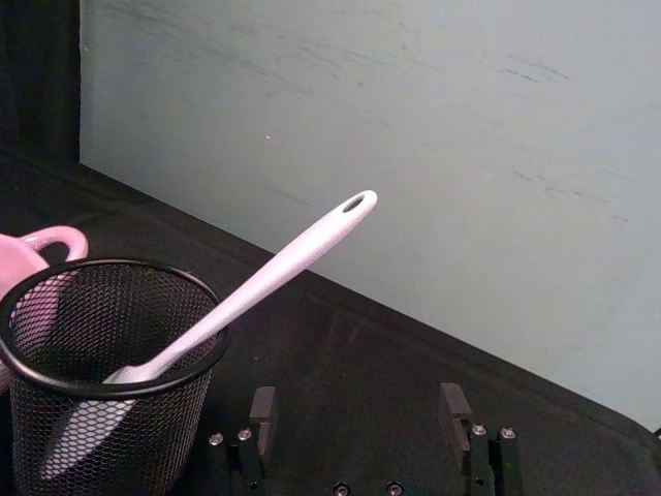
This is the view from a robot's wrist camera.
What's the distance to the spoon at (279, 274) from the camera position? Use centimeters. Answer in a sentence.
Along the camera's viewing axis, the spoon at (279, 274) is 17.8 centimeters out.
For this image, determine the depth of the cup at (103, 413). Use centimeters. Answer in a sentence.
Along the camera's viewing axis, the cup at (103, 413) is 14.7 centimeters out.
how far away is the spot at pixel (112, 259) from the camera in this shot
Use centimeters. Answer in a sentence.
The spot at pixel (112, 259) appears at a camera distance of 21.2 centimeters.
